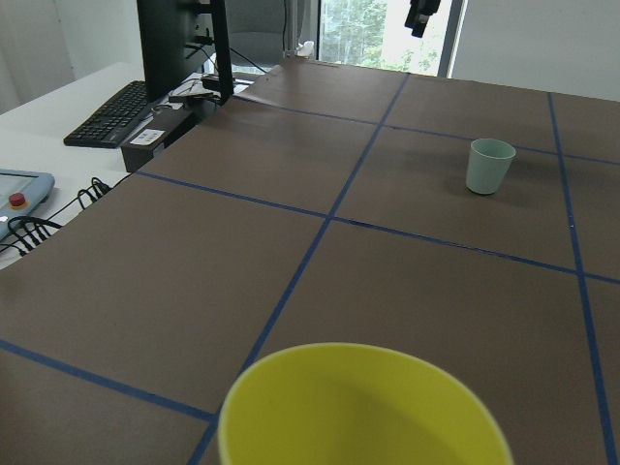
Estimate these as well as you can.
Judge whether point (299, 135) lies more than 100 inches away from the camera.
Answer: No.
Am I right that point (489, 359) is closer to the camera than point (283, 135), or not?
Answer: Yes.
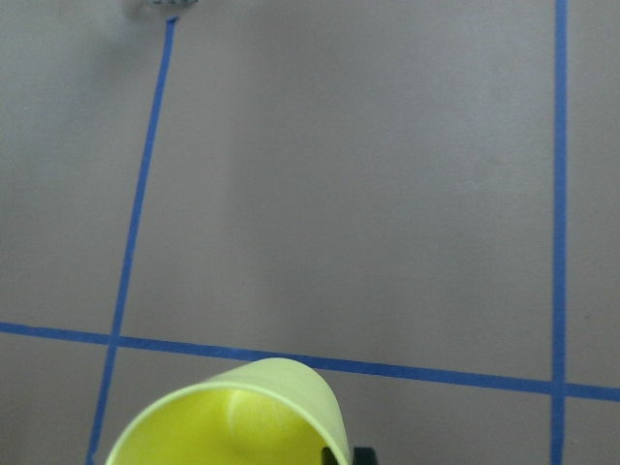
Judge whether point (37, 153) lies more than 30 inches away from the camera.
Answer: No.
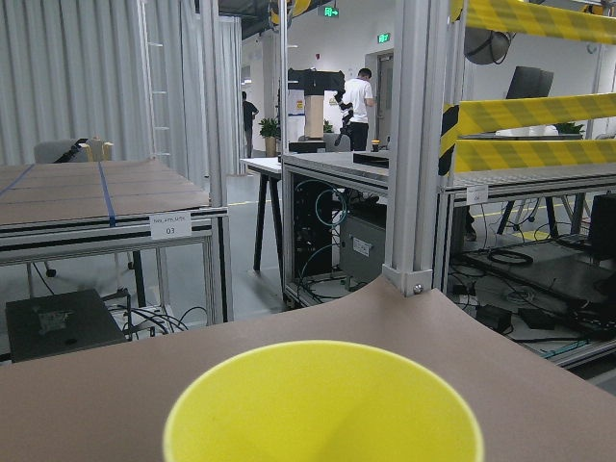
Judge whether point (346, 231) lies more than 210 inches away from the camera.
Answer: No.
